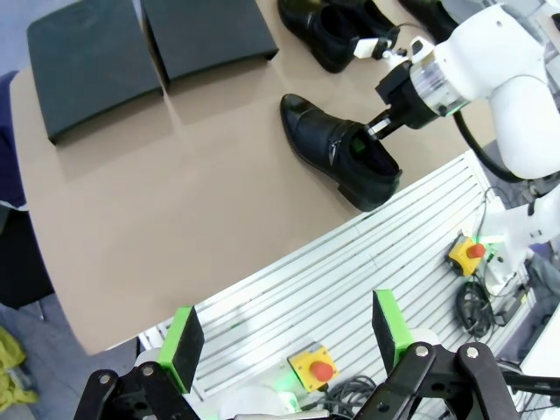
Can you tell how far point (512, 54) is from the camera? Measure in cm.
26.1 cm

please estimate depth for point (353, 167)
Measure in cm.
49.4 cm

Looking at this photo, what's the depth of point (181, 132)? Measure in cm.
53.2 cm

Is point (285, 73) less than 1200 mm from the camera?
yes

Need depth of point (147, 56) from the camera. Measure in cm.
46.2 cm

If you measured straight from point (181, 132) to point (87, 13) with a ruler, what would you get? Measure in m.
0.306 m

